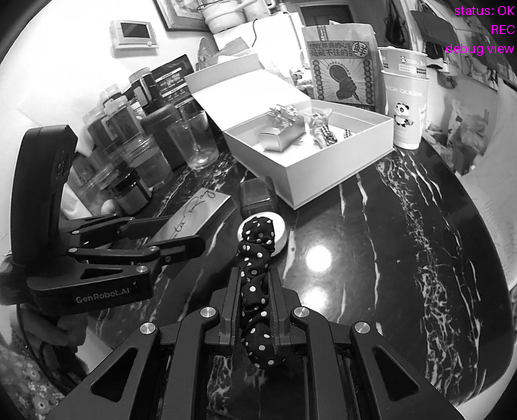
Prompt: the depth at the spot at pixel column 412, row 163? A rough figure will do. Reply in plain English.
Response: Roughly 23 cm from the viewpoint.

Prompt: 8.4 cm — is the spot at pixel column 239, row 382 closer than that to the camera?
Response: No

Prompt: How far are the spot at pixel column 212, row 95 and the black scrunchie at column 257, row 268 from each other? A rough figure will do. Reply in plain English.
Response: 47 cm

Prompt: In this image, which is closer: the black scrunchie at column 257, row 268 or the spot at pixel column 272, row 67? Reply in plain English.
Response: The black scrunchie at column 257, row 268 sits closer.

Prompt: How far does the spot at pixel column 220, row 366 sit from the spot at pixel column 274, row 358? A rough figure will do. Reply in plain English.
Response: Somewhere around 8 cm.

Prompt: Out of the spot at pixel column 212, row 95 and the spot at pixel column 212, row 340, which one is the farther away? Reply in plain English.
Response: My answer is the spot at pixel column 212, row 95.

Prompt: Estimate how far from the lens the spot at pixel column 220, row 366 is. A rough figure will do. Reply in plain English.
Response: I'd say 13 cm.

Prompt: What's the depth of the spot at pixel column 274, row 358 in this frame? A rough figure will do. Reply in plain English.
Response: Close to 9 cm.

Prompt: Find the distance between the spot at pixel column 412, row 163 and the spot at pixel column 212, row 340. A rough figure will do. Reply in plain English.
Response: ~34 cm

